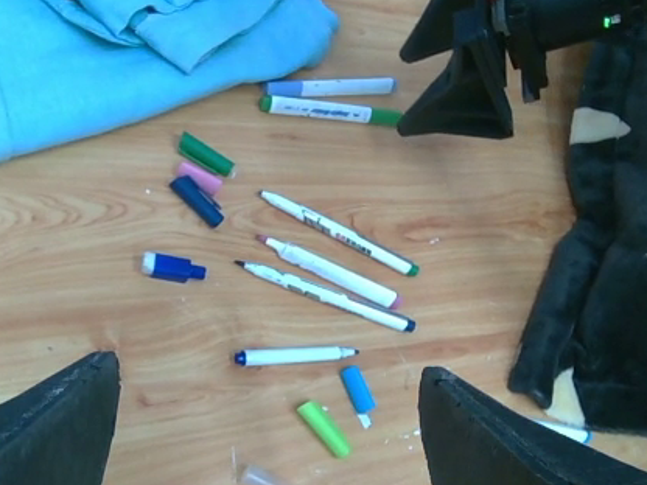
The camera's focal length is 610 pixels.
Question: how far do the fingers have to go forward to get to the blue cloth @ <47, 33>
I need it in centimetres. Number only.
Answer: 29.3

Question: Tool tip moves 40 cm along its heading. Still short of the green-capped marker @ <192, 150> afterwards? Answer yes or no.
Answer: no

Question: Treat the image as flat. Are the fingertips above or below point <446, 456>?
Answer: above

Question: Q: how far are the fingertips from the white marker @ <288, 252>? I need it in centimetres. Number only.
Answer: 27.1

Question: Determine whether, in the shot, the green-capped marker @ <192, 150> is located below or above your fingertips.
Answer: above

